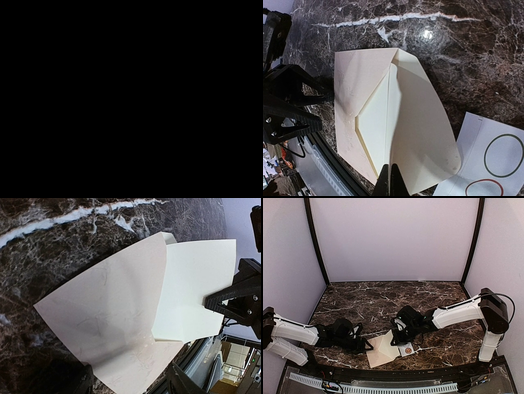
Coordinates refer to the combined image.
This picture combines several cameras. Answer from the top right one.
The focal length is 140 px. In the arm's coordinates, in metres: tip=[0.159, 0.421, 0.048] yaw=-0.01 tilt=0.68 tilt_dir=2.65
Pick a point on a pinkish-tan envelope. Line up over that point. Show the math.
Pinkish-tan envelope: pixel (344, 94)
Spot straight below the gripper: (411, 151)
Gap right in the picture ≈ -0.096 m
Gap up in the picture ≈ 0.046 m
Picture right, in the arm's axes = (cos(yaw), sin(yaw)) = (cos(-0.01), sin(-0.01)) = (1.000, -0.010)
Picture up, in the arm's axes = (-sin(yaw), cos(yaw)) = (0.010, 1.000)
Move = gap right × picture right + gap up × picture up = -0.096 × (1.000, -0.010) + 0.046 × (0.010, 1.000) = (-0.096, 0.047) m
Goal = tip + move = (0.159, 0.421) + (-0.096, 0.047) = (0.063, 0.468) m
Length of the move = √((-0.096)² + 0.047²) = 0.107 m
Lined up to begin with (within 0.02 m)? 0.107 ≥ 0.02, so no
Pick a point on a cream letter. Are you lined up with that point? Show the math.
Cream letter: pixel (377, 122)
Spot straight below the gripper: (411, 151)
Gap right in the picture ≈ -0.040 m
Gap up in the picture ≈ 0.021 m
Picture right, in the arm's axes = (cos(yaw), sin(yaw)) = (cos(-0.01), sin(-0.01)) = (1.000, -0.010)
Picture up, in the arm's axes = (-sin(yaw), cos(yaw)) = (0.010, 1.000)
Move = gap right × picture right + gap up × picture up = -0.040 × (1.000, -0.010) + 0.021 × (0.010, 1.000) = (-0.040, 0.021) m
Goal = tip + move = (0.159, 0.421) + (-0.040, 0.021) = (0.119, 0.442) m
Length of the move = √((-0.040)² + 0.021²) = 0.045 m
Lined up (within 0.02 m)? 0.045 ≥ 0.02, so no
